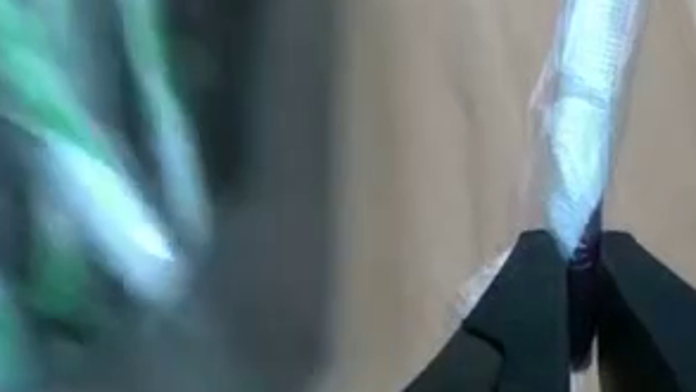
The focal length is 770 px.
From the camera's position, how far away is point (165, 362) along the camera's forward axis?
0.642 ft

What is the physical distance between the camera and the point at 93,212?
0.640ft

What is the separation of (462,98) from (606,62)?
9.6 centimetres

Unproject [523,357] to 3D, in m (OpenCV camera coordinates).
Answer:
(0.016, 0.015, 0.070)

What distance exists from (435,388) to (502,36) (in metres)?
0.160

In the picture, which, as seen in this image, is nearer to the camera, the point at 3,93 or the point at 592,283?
the point at 592,283

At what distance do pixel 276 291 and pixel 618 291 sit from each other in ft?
0.400

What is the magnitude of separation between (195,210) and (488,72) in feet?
0.279

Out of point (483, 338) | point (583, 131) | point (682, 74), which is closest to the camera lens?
point (483, 338)

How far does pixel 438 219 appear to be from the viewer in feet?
0.631

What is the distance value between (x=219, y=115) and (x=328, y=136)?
34 millimetres

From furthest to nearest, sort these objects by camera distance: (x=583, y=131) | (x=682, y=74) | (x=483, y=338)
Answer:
(x=682, y=74) > (x=583, y=131) > (x=483, y=338)

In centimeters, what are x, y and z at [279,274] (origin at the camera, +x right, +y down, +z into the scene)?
(-1.5, 1.9, 19.8)

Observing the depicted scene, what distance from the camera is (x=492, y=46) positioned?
0.209m

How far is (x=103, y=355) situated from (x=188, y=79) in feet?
0.254

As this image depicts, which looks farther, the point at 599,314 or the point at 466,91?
the point at 466,91

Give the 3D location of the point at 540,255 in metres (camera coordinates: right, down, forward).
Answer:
(0.024, 0.008, 0.095)

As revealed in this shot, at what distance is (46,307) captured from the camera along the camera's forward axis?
0.660ft

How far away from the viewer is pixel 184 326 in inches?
7.90

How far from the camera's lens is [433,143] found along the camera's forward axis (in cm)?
20.2

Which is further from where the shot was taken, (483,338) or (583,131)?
(583,131)

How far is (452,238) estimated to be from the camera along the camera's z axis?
18.9 centimetres

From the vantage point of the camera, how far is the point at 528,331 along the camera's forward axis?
0.074 meters
